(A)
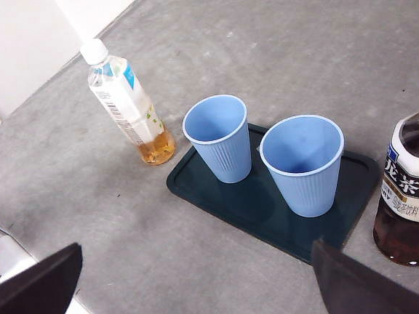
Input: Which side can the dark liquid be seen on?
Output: right
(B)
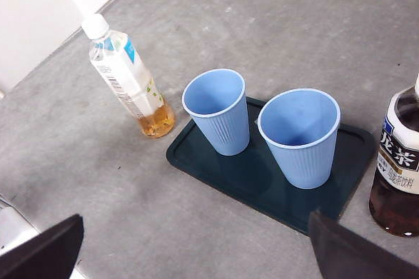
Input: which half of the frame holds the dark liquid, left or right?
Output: right
